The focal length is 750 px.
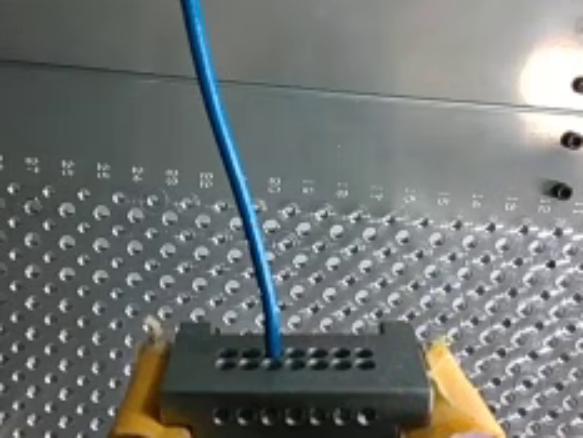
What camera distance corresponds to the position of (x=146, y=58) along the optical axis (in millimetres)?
421

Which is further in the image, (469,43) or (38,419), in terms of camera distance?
(38,419)

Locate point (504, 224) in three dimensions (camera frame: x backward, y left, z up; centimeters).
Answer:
(-44.9, -12.6, -0.3)

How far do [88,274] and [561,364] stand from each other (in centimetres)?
29.9

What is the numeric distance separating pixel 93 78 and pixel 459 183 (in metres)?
0.22

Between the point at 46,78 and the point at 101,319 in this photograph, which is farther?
the point at 101,319

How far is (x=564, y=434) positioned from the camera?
0.49 m

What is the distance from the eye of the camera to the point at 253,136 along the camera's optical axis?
0.43m

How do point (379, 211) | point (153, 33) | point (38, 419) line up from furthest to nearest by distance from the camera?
point (38, 419), point (379, 211), point (153, 33)

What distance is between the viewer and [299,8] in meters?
0.42

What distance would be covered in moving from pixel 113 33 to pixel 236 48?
2.64 inches

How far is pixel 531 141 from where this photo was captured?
1.434 feet

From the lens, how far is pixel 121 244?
44.7 centimetres

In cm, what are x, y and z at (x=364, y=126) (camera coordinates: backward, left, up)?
(-43.3, -4.1, 5.3)

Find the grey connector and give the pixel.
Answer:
[294,379]

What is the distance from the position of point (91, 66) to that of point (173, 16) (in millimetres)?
54

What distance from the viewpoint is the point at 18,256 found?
449mm

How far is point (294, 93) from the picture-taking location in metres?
0.43
